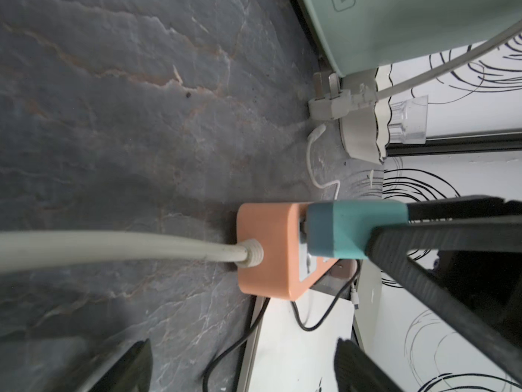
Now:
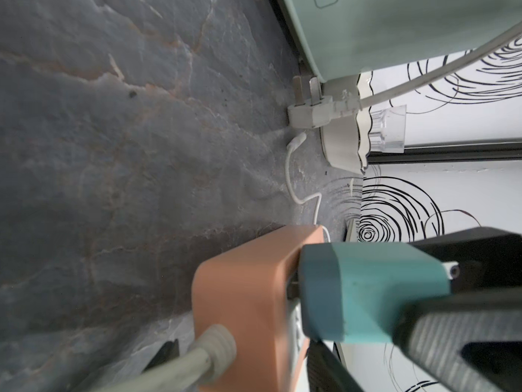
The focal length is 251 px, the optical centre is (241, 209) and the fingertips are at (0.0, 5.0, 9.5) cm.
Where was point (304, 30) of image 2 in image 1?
[323, 31]
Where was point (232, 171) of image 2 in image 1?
[260, 158]
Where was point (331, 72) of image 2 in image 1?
[349, 68]
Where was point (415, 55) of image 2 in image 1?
[429, 48]
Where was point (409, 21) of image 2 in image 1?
[422, 18]
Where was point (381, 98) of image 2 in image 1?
[396, 89]
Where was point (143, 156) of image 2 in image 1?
[195, 144]
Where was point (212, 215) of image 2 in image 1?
[244, 195]
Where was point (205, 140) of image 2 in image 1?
[239, 131]
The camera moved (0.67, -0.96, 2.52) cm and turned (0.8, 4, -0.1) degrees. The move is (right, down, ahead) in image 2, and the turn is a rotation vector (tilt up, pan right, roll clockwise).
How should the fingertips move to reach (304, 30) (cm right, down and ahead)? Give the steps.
Same point in image 1: (323, 31)
Lens distortion: small
Without the rotation = (323, 31) rotated by (-0.8, -4, 0.1) degrees = (304, 40)
Shift in y = 40 - 30 = 10 px
Pixels from centre = 40 - 209 = -169 px
Depth = (focal length * move down - pixels from centre * move ahead) / shift = (251 * (-0.96) - (-169) * 2.52) / 10 = (-240.96 - (-425.88)) / 10 = 184.92 / 10 = 18.5 cm
Right of the camera ~ 4.6 cm
Down from the camera ~ -12.4 cm
Offset = (right, down, depth) - fingertips = (4.6, -12.4, 18.5) - (0.0, 5.0, 9.5) = (4.6, -17.4, 9.0) cm
If I closed now, would that point be between the fingertips? no
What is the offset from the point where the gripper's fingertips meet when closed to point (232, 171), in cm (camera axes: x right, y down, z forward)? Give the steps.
Same point in image 1: (260, 158)
Lens distortion: small, but non-square pixels can throw off triangulation
Depth by eye ~ 15.0 cm
Right of the camera ~ -0.5 cm
Down from the camera ~ -2.1 cm
Offset = (right, down, depth) - fingertips = (-0.5, -2.1, 15.0) - (0.0, 5.0, 9.5) = (-0.5, -7.1, 5.5) cm
If I closed now, would that point be between the fingertips? no
